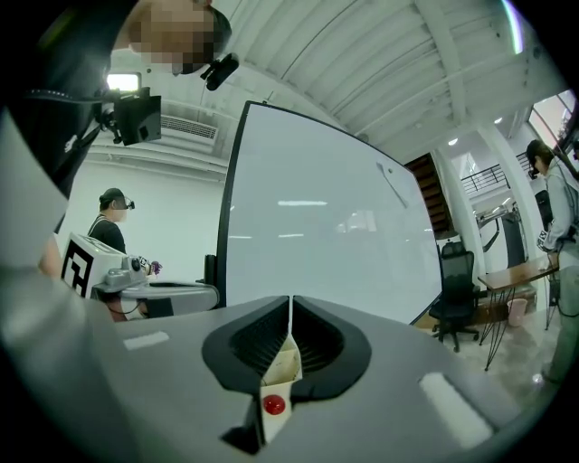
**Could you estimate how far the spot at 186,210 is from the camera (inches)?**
Roughly 72.5 inches.

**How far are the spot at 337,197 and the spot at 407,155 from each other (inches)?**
Roughly 106.6 inches.

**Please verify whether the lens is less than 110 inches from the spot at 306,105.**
Yes.

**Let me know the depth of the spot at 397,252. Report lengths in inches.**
Roughly 17.7 inches.

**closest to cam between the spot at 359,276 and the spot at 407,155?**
The spot at 359,276.

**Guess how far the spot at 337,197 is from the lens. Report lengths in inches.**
Roughly 15.9 inches.

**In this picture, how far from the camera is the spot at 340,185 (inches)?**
Roughly 16.8 inches.

